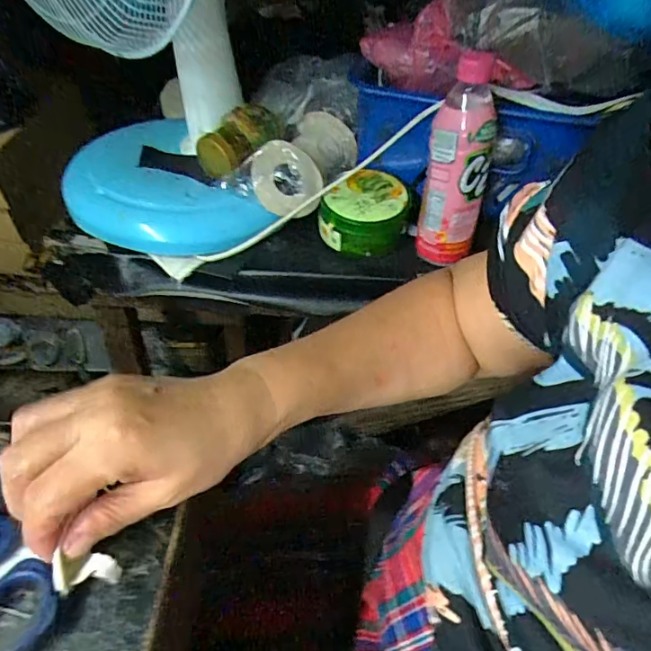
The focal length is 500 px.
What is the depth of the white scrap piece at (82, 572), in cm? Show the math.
Edge pixels: (51, 568), (121, 575)
True span ≈ 3.3 cm
Span in pixels = √((121 - 51)² + (575 - 568)²) = 70 px
Distance from the camera = focal length × true span / span in pixels = 500 × 3.3 / 70 = 23.6 cm
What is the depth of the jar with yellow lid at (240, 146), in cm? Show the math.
Edge pixels: (200, 165), (275, 114)
True span ≈ 10.3 cm
Span in pixels = √((275 - 200)² + (165 - 114)²) = 91 px
Distance from the camera = focal length × true span / span in pixels = 500 × 10.3 / 91 = 56.6 cm
